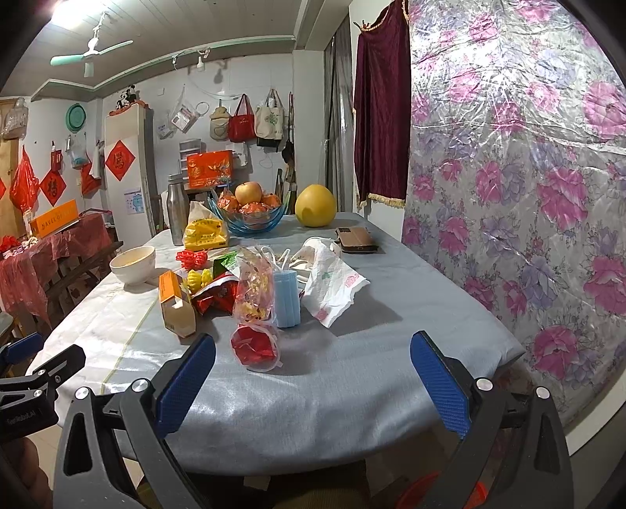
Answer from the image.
Camera distance of the spot at pixel <349, 434>?
A) 7.5 inches B) 3.7 inches C) 1.9 inches D) 14.9 inches
A)
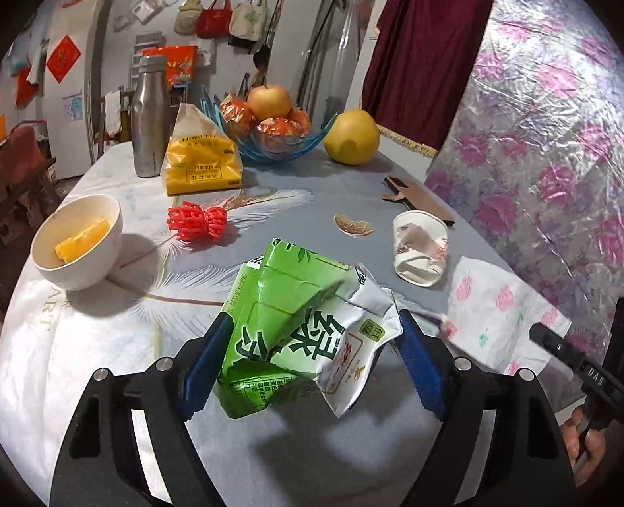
Camera distance of the spot at pixel <147, 304>?
A) 2.9 inches B) 7.3 inches C) 4.6 inches
B)
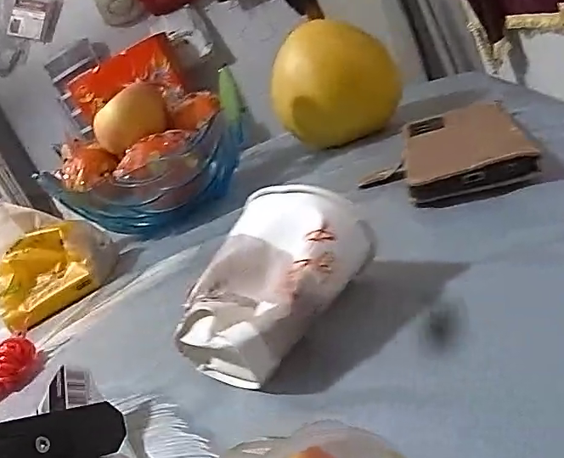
Camera distance of the spot at pixel <527, 441>?
A) 2.5 inches B) 5.3 inches
B)
